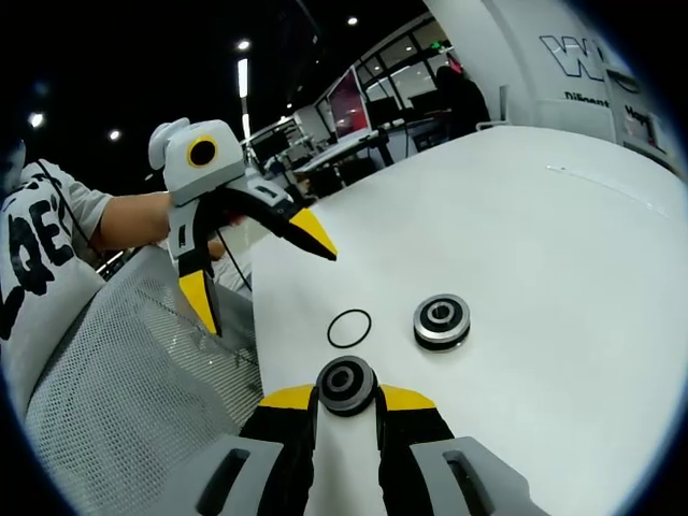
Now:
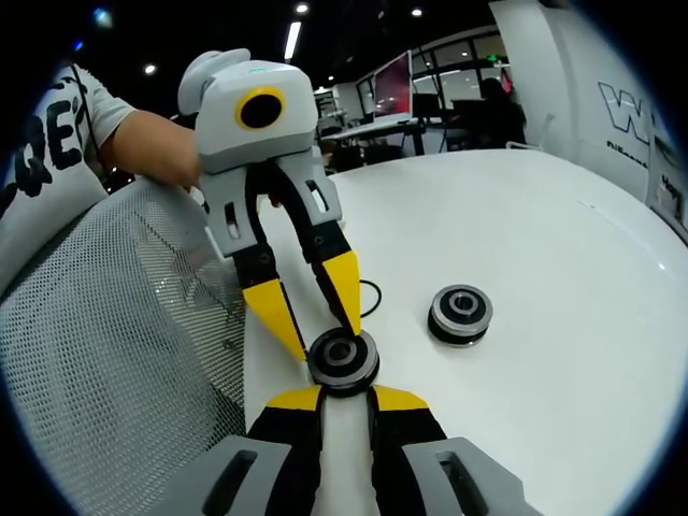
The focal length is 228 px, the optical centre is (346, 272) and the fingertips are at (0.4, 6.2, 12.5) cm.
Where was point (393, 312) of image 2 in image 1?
[384, 332]
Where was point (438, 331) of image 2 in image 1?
[423, 343]
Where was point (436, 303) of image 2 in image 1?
[417, 318]
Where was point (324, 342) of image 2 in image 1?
[326, 373]
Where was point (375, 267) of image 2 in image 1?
[362, 293]
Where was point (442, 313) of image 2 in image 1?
[423, 326]
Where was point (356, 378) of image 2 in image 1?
[357, 399]
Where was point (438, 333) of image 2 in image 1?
[424, 344]
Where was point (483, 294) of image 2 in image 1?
[458, 298]
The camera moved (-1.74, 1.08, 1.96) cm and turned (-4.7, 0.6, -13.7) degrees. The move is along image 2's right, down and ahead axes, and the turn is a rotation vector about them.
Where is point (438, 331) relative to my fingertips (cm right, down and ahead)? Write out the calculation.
In image 1: (423, 343)
Lens distortion: too large to triangulate
Estimated depth ≈ 13.1 cm
Right of the camera ≈ 5.7 cm
Down from the camera ≈ 3.7 cm
Offset = (right, down, depth) − fingertips = (5.7, 3.7, 13.1) − (0.4, 6.2, 12.5) = (5.3, -2.5, 0.6) cm
Between the fingers? no
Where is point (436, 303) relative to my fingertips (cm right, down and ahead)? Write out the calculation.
In image 1: (417, 318)
Lens distortion: too large to triangulate
Estimated depth ≈ 13.7 cm
Right of the camera ≈ 5.8 cm
Down from the camera ≈ 2.0 cm
Offset = (right, down, depth) − fingertips = (5.8, 2.0, 13.7) − (0.4, 6.2, 12.5) = (5.4, -4.2, 1.2) cm
Between the fingers? no
